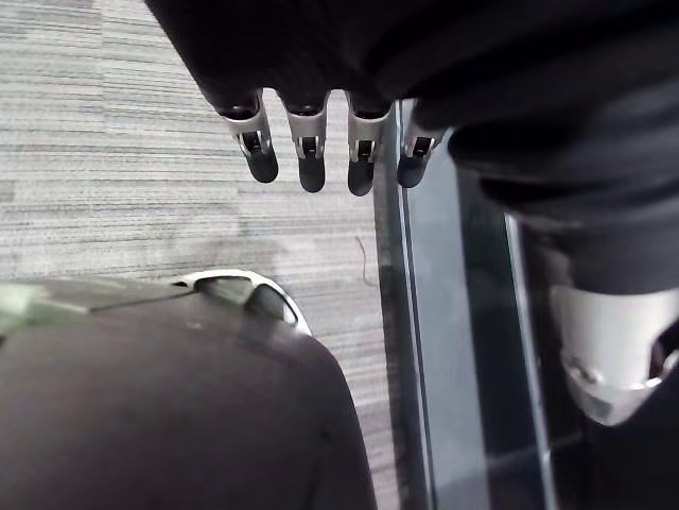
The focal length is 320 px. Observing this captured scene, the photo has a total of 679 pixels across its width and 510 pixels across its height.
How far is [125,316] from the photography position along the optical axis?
17.2 centimetres

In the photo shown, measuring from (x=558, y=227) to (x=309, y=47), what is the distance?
6.9cm

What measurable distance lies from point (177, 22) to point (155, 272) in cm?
52.0

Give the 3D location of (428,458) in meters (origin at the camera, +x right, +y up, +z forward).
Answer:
(0.131, -0.326, 0.546)

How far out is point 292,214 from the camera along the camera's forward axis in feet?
1.875

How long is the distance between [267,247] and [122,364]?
42.9 centimetres

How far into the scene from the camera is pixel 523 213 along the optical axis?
80 mm

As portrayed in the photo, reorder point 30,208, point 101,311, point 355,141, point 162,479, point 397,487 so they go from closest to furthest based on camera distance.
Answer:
point 162,479, point 355,141, point 101,311, point 30,208, point 397,487

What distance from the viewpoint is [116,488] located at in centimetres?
9.3

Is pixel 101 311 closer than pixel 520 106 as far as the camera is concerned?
No

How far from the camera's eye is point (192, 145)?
0.526m

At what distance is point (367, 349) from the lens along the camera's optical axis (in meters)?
0.607

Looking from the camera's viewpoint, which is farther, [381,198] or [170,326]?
[381,198]

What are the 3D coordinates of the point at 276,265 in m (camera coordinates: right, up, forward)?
(-0.128, -0.001, 0.561)

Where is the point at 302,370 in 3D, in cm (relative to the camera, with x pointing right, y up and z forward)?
(-3.0, -6.6, 20.3)

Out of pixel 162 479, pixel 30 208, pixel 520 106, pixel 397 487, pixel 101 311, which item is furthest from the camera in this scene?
pixel 397 487

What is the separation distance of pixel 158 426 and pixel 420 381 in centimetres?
46.7

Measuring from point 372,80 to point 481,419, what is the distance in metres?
0.600

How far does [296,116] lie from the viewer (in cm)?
12.3

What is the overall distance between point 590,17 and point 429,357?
1.696 ft

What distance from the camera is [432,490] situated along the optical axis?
0.519 meters

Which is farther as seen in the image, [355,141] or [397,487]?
[397,487]

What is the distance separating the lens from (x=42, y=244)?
0.465 m
